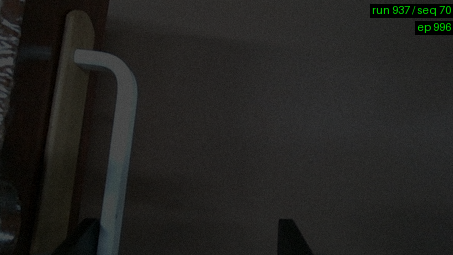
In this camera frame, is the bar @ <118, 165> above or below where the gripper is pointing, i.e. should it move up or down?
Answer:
Up
